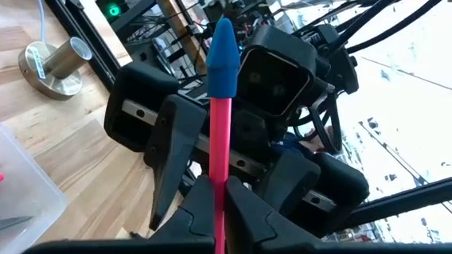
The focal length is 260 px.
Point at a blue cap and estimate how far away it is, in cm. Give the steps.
Position in the image: (223, 58)
Edge pixels: (207, 57), (239, 57)
Size in pixels = 239 − 207 = 32 px
Real size ≈ 1.0 cm
Distance from the camera = focal length × real size ÷ size in pixels = 260 × 1.0 ÷ 32 = 8.1 cm
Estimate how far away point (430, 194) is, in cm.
51.4
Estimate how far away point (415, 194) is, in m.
0.524
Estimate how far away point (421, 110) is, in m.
3.979
